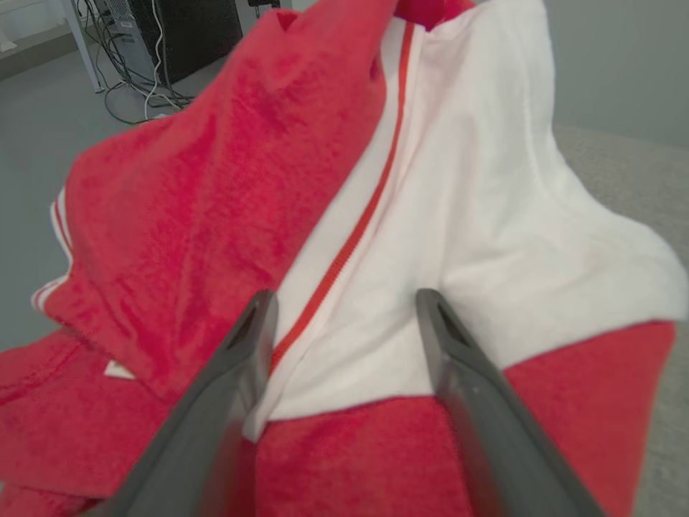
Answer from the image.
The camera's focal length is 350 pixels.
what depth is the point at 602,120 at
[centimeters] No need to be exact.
45 cm
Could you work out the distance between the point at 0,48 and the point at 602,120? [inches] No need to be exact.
93 in
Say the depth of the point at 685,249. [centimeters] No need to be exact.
15 cm
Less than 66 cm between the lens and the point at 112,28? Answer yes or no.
no
